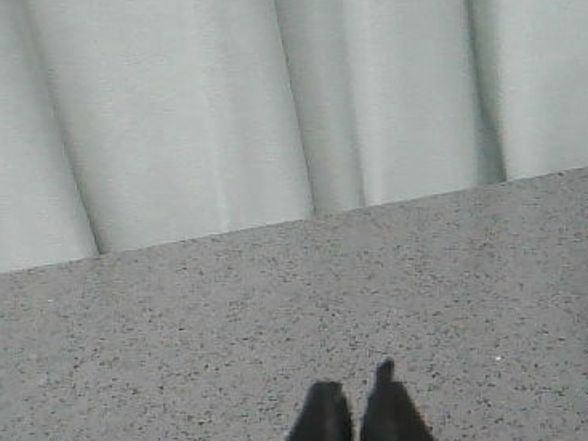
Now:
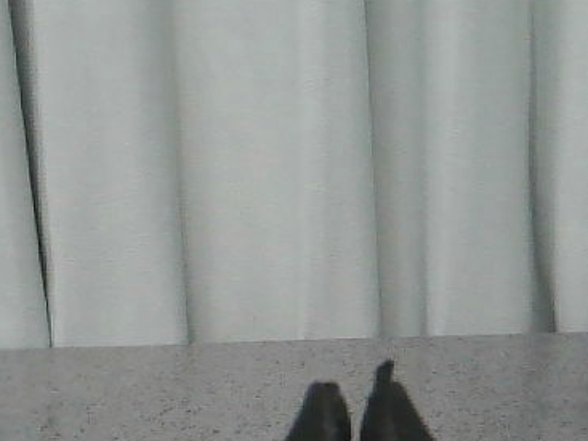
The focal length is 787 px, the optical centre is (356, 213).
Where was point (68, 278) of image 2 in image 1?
out of view
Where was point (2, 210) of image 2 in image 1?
out of view
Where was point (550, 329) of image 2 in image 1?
[499, 176]
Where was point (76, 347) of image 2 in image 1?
out of view
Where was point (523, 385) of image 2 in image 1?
[474, 268]
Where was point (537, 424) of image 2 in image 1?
[493, 325]
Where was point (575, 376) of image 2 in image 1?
[531, 245]
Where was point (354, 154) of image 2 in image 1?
[253, 16]
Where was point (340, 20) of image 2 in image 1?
out of view
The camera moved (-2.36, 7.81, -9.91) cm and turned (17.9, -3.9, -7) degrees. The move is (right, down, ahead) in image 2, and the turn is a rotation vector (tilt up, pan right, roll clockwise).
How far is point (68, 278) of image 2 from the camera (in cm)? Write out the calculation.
Same point in image 1: out of view, so can't triangulate
Depth by eye ≈ 62.3 cm
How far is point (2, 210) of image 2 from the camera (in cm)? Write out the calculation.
Same point in image 1: out of view, so can't triangulate
Depth by eye ≈ 60.6 cm
